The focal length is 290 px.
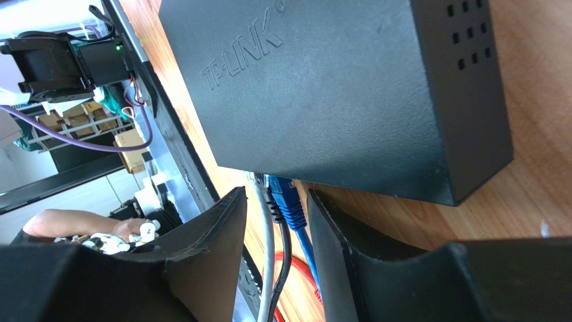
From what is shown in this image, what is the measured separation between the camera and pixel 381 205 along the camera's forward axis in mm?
112

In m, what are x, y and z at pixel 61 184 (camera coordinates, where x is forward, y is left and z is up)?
(3.676, 2.843, -0.308)

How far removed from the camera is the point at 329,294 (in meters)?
0.106

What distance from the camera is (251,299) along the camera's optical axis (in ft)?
1.344

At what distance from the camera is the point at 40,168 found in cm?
389.4

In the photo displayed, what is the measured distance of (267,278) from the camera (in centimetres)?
17.8

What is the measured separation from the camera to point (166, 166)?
0.663m

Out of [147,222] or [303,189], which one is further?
[147,222]

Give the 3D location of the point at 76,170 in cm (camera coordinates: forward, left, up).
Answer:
(388.7, 280.3, -14.3)

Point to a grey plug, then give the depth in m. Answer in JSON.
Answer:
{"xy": [257, 189], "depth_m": 0.166}

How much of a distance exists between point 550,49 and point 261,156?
0.096m

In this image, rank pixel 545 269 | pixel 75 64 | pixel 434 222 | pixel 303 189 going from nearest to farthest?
pixel 545 269, pixel 434 222, pixel 303 189, pixel 75 64

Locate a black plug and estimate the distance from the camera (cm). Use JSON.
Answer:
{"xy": [276, 209], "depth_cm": 16.1}

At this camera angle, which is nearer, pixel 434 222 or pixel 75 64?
pixel 434 222

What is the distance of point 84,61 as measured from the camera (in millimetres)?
411

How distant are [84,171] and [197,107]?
456.6 centimetres

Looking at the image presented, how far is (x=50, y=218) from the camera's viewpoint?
0.900 meters

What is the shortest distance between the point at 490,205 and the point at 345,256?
0.134 ft

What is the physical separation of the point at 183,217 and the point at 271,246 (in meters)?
0.697
